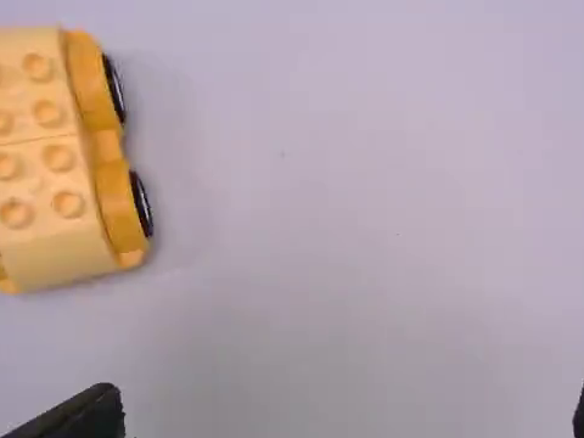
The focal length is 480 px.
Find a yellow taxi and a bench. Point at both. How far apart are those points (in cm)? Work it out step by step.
Yellow taxi: pixel (44, 168), depth ≈ 15.7 cm
Bench: pixel (360, 265), depth ≈ 22.7 cm
Offset in the image plane ≈ 11.3 cm
Depth offset = 22.7 - 15.7 = 7.0 cm
Straight-line distance = √(offset in the image plane² + depth offset²) = √(11.3² + 7.0²) = 13.3 cm
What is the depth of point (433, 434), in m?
0.23
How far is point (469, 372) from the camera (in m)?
0.24
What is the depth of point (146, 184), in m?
0.20
